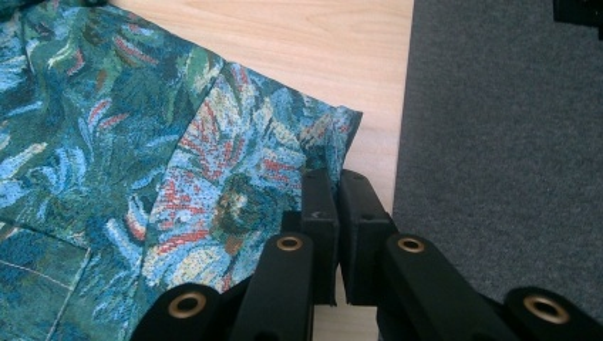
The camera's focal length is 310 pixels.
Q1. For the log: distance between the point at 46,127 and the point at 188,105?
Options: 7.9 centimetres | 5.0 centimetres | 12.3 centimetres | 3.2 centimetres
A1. 7.9 centimetres

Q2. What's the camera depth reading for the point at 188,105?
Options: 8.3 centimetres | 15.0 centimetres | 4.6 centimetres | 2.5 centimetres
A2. 15.0 centimetres

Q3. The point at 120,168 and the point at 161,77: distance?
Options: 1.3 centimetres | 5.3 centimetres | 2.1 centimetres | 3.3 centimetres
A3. 5.3 centimetres

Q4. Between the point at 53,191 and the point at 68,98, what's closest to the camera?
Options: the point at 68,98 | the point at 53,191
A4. the point at 53,191

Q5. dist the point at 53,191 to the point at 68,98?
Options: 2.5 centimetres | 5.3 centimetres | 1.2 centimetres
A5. 5.3 centimetres

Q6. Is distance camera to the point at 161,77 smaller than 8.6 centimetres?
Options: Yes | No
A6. No

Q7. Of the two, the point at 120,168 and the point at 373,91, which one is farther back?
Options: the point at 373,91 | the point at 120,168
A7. the point at 373,91

